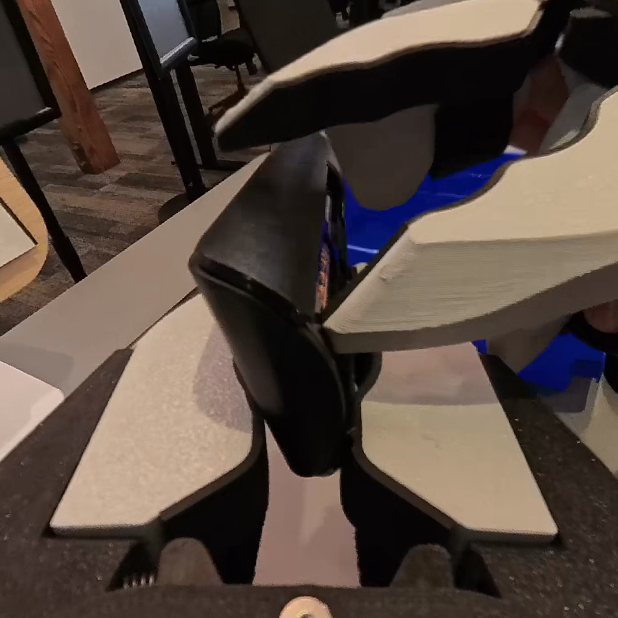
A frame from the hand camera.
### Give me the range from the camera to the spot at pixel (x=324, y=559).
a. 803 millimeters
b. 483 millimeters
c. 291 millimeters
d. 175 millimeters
c.

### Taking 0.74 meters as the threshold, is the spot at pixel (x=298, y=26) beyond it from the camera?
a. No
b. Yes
b.

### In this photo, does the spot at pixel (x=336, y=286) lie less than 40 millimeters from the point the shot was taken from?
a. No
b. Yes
a.

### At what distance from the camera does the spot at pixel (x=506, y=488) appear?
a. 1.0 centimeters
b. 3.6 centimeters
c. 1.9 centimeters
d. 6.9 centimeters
d.

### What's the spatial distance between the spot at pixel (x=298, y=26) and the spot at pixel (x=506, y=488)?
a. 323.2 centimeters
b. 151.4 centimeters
b.

